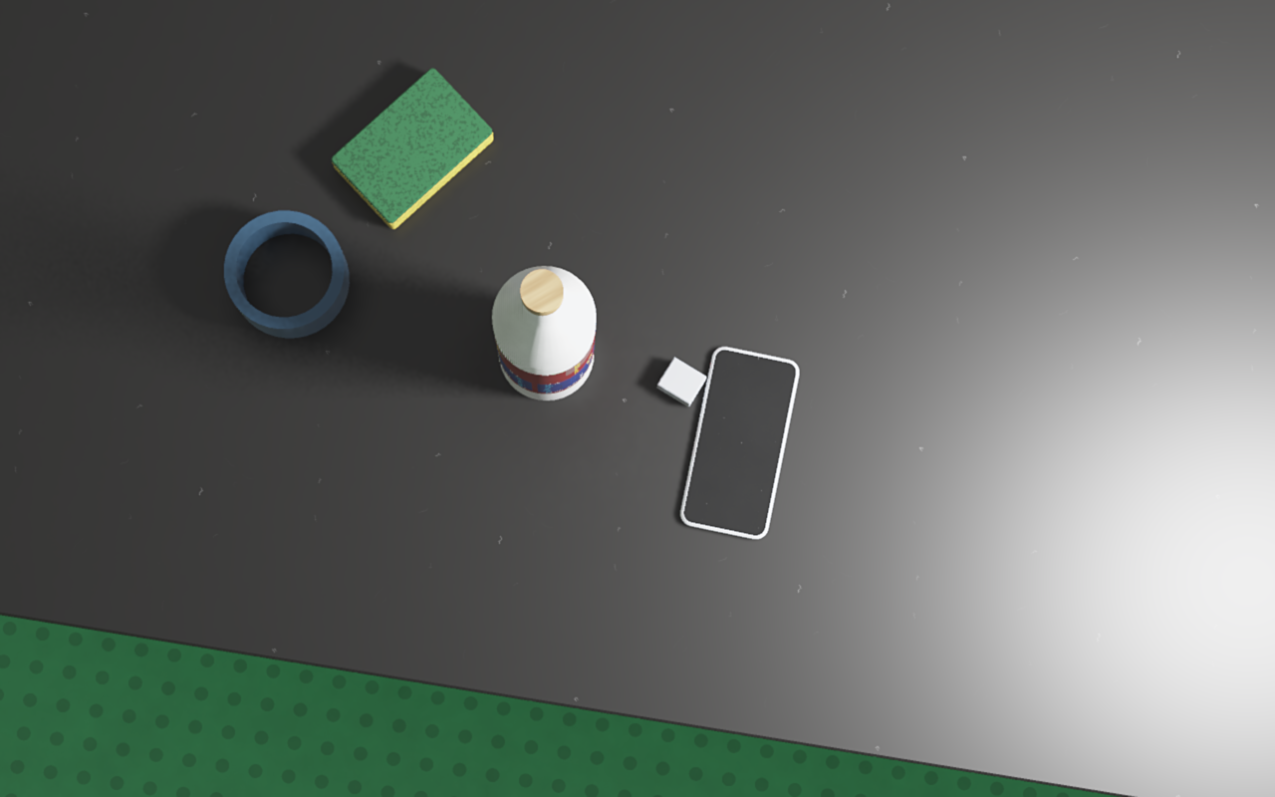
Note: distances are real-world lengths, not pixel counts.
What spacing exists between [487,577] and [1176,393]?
574 millimetres

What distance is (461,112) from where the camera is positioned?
211.1cm

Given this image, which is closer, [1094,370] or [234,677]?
[1094,370]

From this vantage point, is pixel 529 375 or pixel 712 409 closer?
pixel 529 375

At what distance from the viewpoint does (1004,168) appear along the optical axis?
214.6 cm

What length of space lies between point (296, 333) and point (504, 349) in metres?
0.240

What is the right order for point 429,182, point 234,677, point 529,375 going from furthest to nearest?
point 234,677, point 429,182, point 529,375

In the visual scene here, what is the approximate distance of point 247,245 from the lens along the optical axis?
2089 millimetres

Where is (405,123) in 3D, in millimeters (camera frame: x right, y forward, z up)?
(-185, 2109, 221)

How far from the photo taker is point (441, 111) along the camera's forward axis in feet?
6.926

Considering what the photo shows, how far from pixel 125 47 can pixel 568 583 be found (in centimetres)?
56.5

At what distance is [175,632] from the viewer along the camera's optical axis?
6.829ft

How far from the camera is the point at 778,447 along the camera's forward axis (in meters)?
2.104

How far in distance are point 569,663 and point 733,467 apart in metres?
0.203

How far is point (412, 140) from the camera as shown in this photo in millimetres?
2108

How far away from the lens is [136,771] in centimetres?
296.0

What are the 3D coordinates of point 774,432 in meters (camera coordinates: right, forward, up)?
(0.109, 2.105, -0.027)
